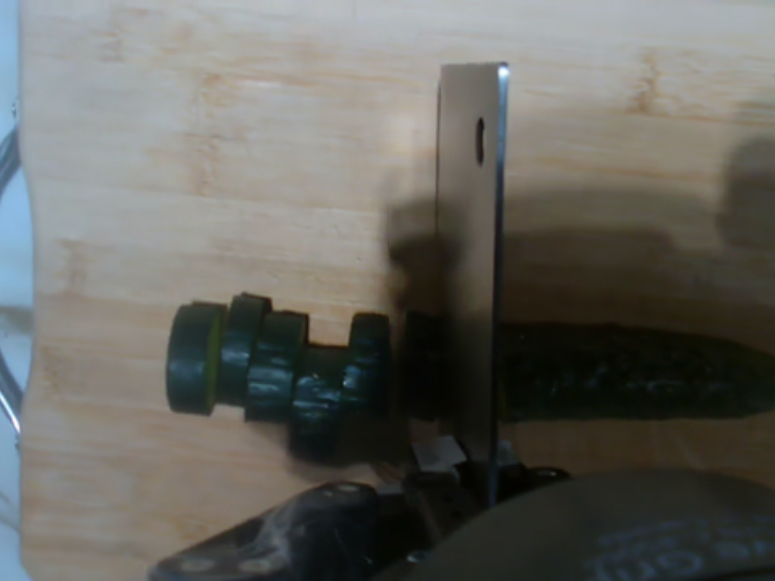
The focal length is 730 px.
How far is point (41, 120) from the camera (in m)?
0.245
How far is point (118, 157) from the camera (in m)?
0.247
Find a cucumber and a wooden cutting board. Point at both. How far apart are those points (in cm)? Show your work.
Cucumber: pixel (192, 347), depth ≈ 22.9 cm
Wooden cutting board: pixel (230, 115), depth ≈ 24.2 cm
Gap in the image plane ≈ 7.7 cm
Depth gap = 24.2 - 22.9 = 1.3 cm
Distance = √(gap in the image plane² + depth gap²) = √(7.7² + 1.3²) = 7.8 cm
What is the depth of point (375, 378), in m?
0.229
